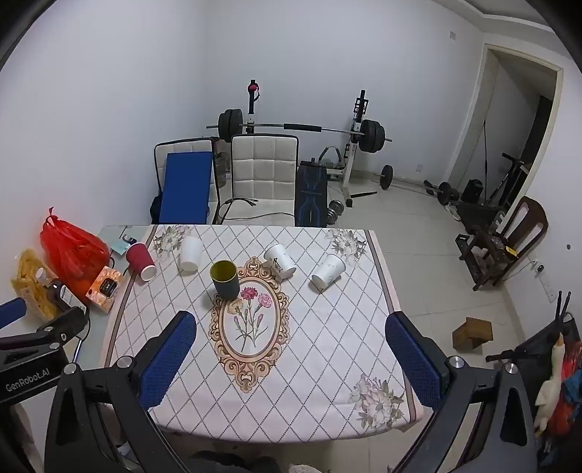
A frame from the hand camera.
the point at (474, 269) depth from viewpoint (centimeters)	171.0
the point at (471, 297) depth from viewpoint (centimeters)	151.5
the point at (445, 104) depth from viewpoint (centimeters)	186.9
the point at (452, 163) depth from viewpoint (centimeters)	240.8
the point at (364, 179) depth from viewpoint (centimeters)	270.1
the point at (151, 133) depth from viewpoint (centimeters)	112.5
